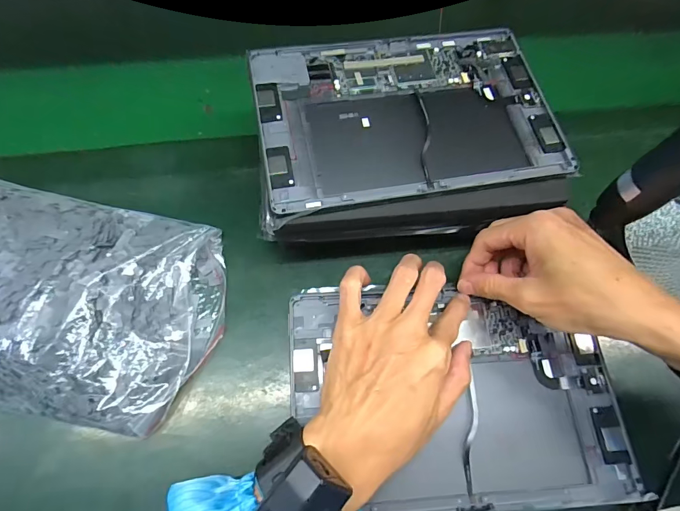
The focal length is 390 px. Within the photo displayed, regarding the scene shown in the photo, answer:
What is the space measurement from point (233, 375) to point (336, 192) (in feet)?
0.574

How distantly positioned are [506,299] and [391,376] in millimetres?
111

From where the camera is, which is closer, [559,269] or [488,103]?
[559,269]

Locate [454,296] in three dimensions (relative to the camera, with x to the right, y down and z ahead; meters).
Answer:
(0.098, 0.035, 0.335)

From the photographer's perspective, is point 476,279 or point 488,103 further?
point 488,103

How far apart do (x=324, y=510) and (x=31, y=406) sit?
0.248 metres

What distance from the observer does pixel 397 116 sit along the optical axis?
1.108ft

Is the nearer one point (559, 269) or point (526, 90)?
point (559, 269)

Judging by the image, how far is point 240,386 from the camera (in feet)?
1.069

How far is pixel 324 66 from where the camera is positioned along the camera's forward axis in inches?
13.79

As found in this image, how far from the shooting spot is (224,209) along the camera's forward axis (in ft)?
1.249

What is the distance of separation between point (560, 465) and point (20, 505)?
399mm

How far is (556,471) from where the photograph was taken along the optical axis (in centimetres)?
29.5

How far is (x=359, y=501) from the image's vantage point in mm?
234

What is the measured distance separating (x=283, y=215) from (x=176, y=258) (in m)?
0.124

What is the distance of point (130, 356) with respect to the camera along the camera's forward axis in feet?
1.015

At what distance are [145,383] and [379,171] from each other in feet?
0.812

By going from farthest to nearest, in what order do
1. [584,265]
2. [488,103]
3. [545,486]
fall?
[488,103], [545,486], [584,265]

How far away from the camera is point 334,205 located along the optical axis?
0.988 ft

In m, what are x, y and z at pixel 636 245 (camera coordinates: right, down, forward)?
(0.294, -0.010, 0.389)

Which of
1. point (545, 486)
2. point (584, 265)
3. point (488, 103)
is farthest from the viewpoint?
point (488, 103)

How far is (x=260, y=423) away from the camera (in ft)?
1.044

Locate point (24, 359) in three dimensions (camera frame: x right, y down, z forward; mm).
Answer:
(-240, 79, 297)
